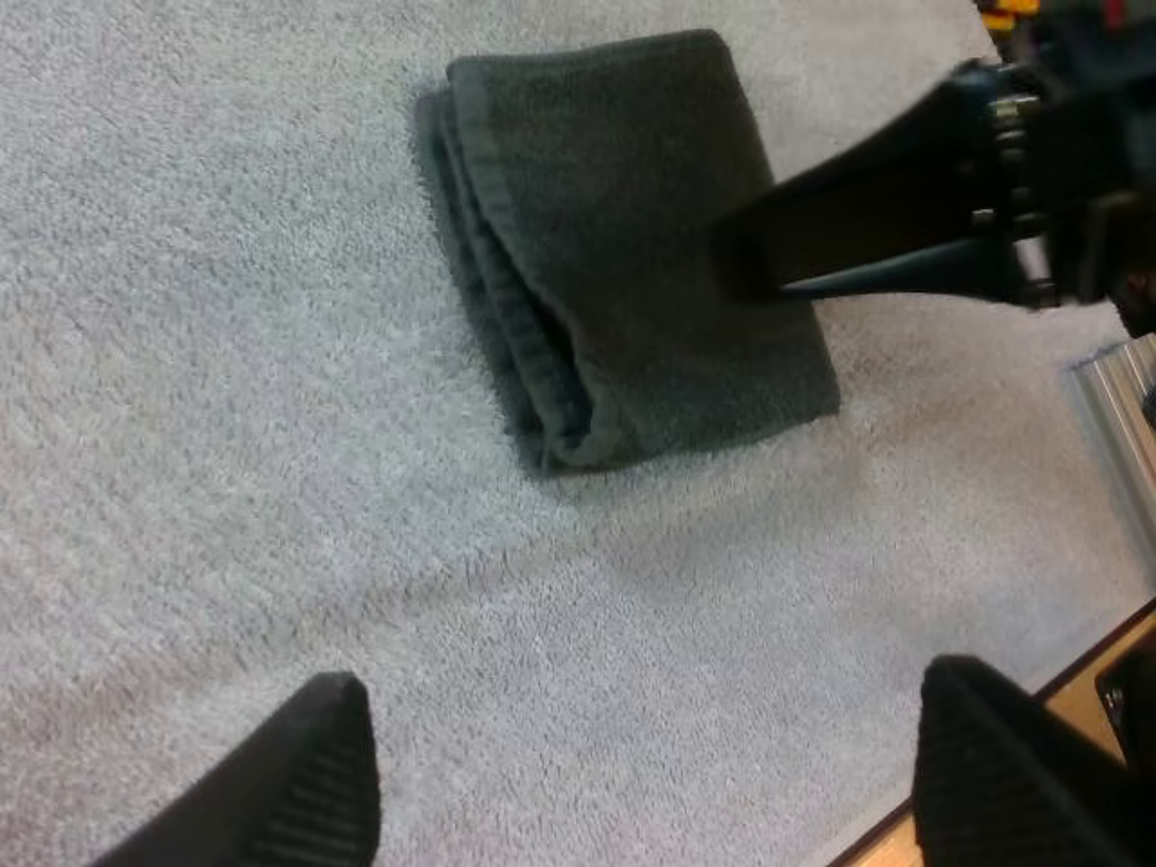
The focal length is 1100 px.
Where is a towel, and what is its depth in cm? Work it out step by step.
Position in the image: (584, 170)
Edges: (559, 55), (683, 449)
Apparent span = √((683 - 559)² + (449 - 55)²) = 413 px
Physical span ≈ 14.5 cm
Depth = focal length × physical span / apparent span = 1100 × 14.5 / 413 = 38.6 cm
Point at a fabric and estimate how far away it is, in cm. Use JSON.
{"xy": [656, 660], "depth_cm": 35.5}
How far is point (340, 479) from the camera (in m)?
0.307
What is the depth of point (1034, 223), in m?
0.246
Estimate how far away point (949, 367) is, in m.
0.497
